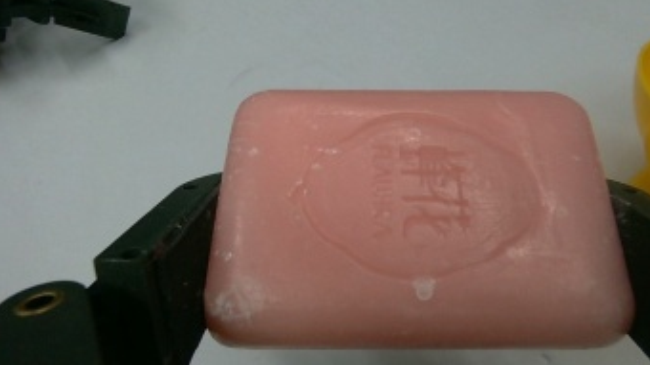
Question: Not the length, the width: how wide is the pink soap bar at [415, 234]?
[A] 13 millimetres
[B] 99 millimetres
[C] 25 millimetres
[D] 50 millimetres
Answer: D

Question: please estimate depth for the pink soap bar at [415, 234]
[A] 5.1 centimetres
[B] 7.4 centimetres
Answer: B

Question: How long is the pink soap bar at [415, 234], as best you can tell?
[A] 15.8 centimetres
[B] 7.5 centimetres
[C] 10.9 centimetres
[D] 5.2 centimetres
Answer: B

